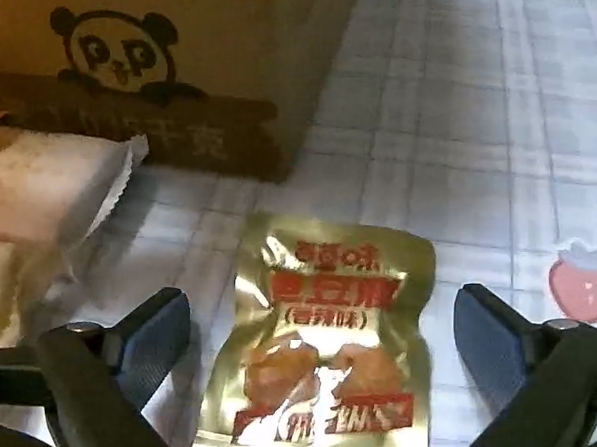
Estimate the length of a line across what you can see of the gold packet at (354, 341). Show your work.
Real size ≈ 5.5 cm
Opposite edges: (230, 333), (427, 346)
Apparent size = sqrt((427 - 230)^2 + (346 - 333)^2) = 197 px
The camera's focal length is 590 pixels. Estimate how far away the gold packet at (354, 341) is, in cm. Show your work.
Distance from the camera = focal length * real size / apparent size = 590 * 5.5 / 197 = 16.5 cm
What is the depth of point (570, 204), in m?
0.195
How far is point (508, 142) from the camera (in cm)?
22.0
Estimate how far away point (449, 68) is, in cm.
25.5
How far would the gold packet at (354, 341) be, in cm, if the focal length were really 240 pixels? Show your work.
Distance from the camera = focal length * real size / apparent size = 240 * 5.5 / 197 = 6.7 cm
